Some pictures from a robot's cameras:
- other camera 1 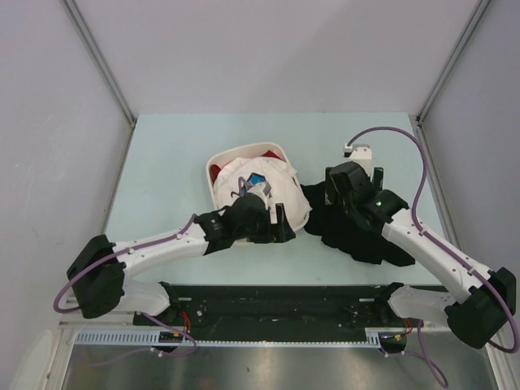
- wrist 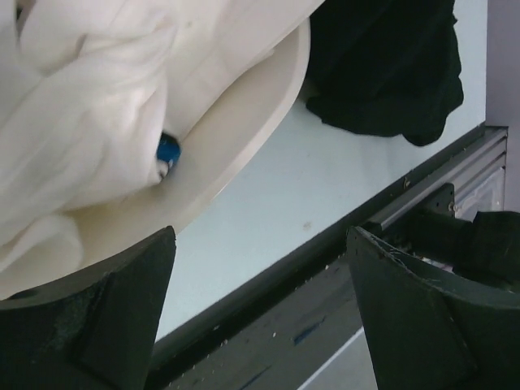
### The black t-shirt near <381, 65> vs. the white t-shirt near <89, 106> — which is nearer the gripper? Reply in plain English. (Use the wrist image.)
Relative to the fingertips, the closer of the black t-shirt near <381, 65> and the white t-shirt near <89, 106> is the white t-shirt.

